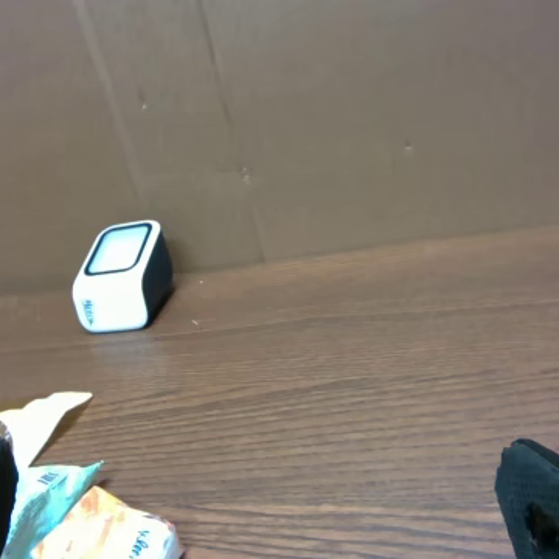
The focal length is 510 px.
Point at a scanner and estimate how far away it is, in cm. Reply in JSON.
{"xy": [123, 277], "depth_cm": 56.1}
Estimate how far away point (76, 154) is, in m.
0.658
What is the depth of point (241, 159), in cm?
61.6
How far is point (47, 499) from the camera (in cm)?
32.8
